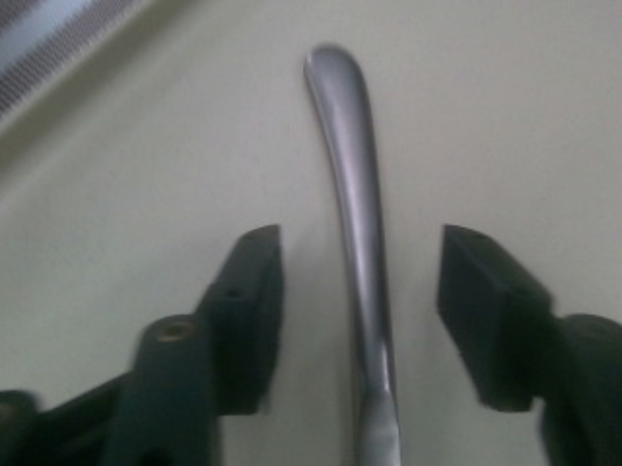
Which object has the greater depth, the surface at (x=422, y=226) or the surface at (x=261, y=253)? -> The surface at (x=422, y=226)
what depth is the utensil handle located at (x=350, y=166) at
Use cm. Spell it out. -> Thirteen centimetres
Compute the depth of the surface at (x=372, y=204) in camera coordinates. Use cm. Spell it out. -> Thirteen centimetres
